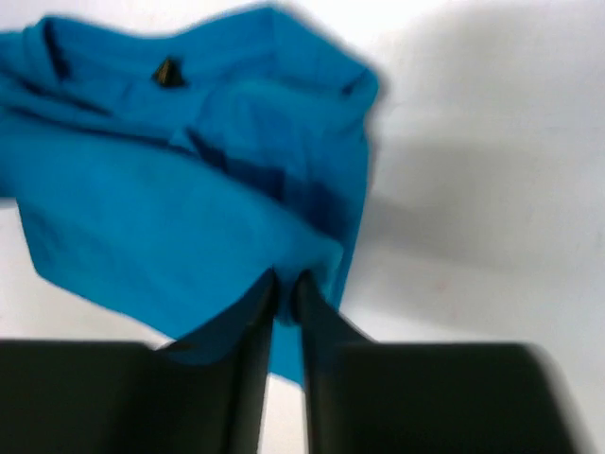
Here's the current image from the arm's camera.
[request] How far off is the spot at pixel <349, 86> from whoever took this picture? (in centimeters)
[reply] About 15.5 centimeters.
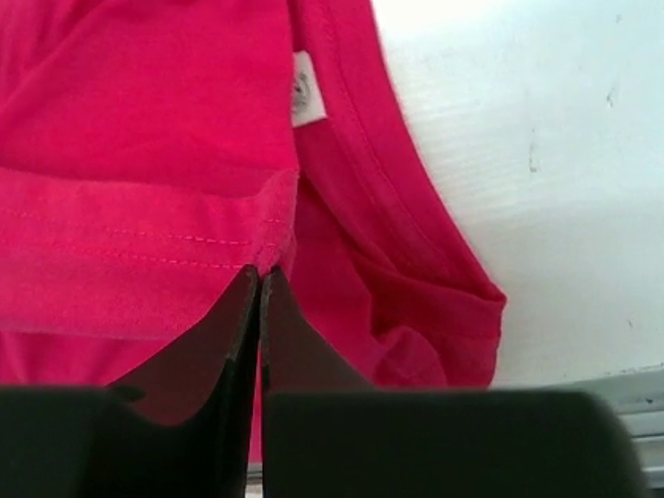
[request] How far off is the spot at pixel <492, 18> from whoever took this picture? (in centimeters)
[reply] About 21.6 centimeters.
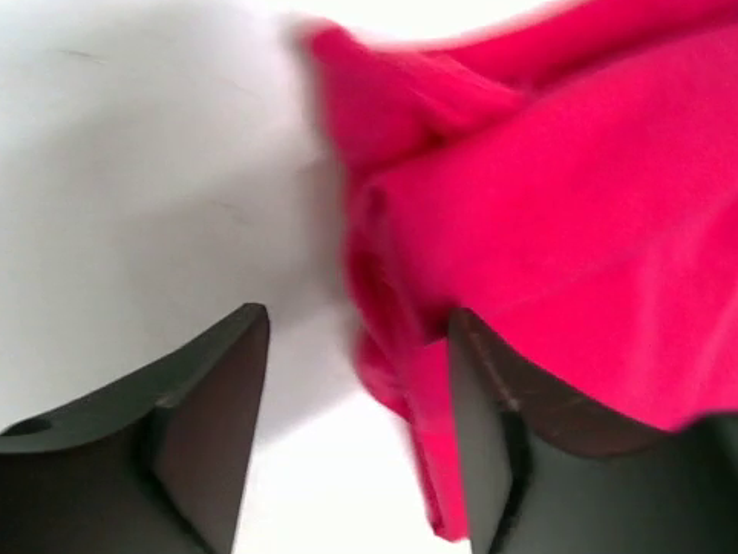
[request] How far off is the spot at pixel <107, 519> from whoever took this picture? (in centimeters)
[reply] About 6.7 centimeters.
